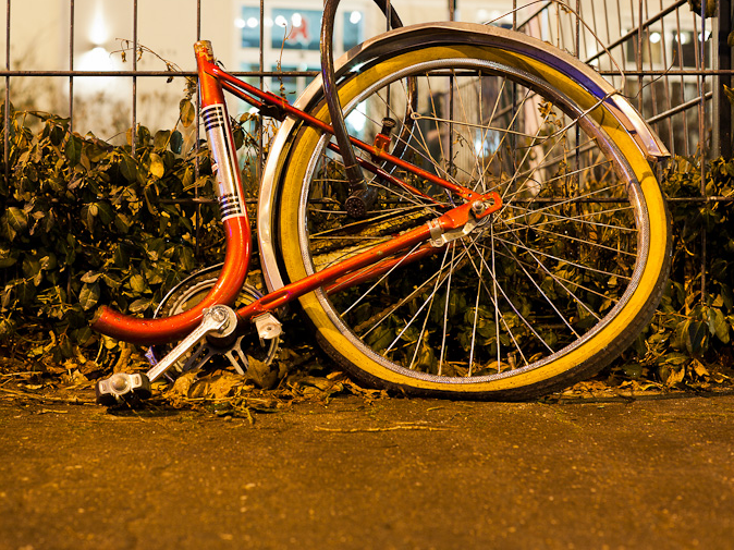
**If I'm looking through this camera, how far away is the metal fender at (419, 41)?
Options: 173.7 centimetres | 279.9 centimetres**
173.7 centimetres

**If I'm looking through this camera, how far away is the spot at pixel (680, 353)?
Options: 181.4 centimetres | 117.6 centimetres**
181.4 centimetres

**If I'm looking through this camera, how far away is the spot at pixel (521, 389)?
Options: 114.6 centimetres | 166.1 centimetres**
166.1 centimetres

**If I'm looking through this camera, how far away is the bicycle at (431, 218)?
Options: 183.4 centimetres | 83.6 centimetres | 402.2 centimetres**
183.4 centimetres

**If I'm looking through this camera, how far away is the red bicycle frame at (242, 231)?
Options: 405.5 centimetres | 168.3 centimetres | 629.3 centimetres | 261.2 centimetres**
168.3 centimetres

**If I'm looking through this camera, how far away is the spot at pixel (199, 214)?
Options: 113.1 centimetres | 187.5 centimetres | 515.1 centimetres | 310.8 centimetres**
187.5 centimetres

